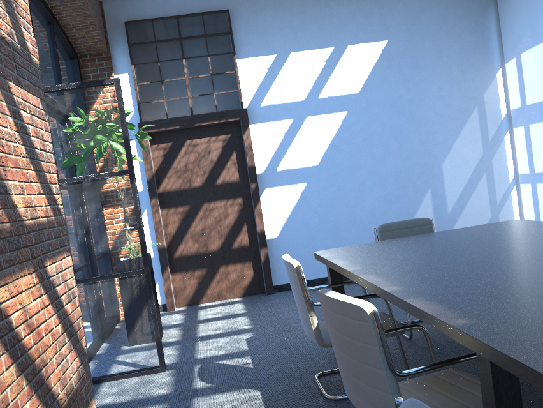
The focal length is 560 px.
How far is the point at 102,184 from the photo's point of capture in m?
4.63

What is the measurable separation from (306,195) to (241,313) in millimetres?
1890

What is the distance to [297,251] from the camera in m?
7.48

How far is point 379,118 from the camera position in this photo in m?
7.58

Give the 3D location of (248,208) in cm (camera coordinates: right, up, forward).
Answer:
(-30, -6, 745)

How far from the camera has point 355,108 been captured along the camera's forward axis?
7.54 m

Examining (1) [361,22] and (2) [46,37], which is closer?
(2) [46,37]

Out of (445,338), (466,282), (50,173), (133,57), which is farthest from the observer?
(133,57)

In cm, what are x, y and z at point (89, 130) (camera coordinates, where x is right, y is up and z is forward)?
(-149, 60, 461)

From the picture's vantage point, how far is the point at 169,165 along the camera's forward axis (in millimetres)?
7324

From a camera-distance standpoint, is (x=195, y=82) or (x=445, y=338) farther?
(x=195, y=82)

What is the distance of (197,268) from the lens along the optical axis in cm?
739

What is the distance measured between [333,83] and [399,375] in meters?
5.84

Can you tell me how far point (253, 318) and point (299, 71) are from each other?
3298 mm

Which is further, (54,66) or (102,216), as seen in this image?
(54,66)

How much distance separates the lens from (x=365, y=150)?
756 centimetres

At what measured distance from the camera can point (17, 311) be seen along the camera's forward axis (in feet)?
8.22

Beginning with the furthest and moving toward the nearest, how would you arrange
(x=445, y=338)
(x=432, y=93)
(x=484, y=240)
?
(x=432, y=93), (x=445, y=338), (x=484, y=240)

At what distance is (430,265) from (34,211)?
7.37ft

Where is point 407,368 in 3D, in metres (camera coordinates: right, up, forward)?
(0.87, -1.05, 3.58)

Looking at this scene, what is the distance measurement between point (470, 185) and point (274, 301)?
10.4 feet

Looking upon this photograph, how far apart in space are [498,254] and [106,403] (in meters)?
2.92

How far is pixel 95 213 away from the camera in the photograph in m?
4.63
